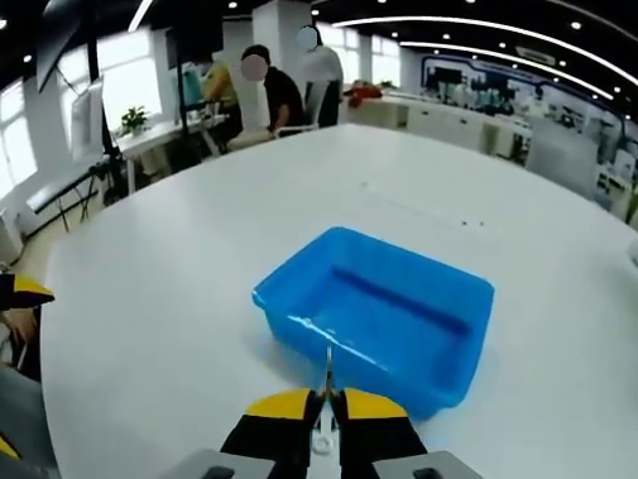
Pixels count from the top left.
### How far does the point at (519, 233) lie from the point of view of this shot? A rough figure will do. Answer in a sentence.
Measured from the camera, the point at (519, 233) is 35 centimetres away.

### How far off is the point at (130, 320) from whoever took this picture? A rough figure will do. Answer in a sentence.
Relative to the camera, the point at (130, 320) sits at a depth of 23 centimetres.

### What's the distance from my viewpoint to the point at (207, 134)? A rough figure will do. Use a full sentence.
The distance between the camera and the point at (207, 134) comes out to 196 centimetres.

### depth of the point at (351, 345)
A rough figure will do. Tell me briefly.
The scene depth at the point at (351, 345) is 21 centimetres.

### Out of the point at (545, 316) and the point at (125, 300), which one is the farther away? Answer in a sentence.
Given the point at (545, 316) and the point at (125, 300), the farther one from the lens is the point at (125, 300).

### What depth does the camera see the point at (150, 311) at? A rough figure will do. Answer in a sentence.
The range from the camera to the point at (150, 311) is 24 centimetres.

### What is the Euclidean distance between the point at (207, 134) and the point at (130, 320)? A rough figure will do. Answer in a sentence.
As the crow flies, the point at (207, 134) to the point at (130, 320) is 210 centimetres.

